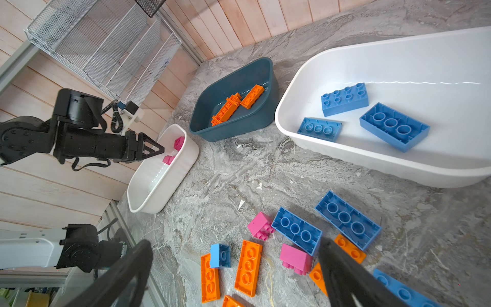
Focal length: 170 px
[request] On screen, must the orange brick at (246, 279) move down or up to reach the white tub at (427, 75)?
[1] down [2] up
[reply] 2
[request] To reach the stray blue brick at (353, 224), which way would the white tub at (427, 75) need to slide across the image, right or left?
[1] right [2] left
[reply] 2
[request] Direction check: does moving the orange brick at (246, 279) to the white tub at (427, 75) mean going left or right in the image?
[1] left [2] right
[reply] 2
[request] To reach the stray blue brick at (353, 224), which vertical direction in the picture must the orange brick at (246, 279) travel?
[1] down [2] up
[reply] 2
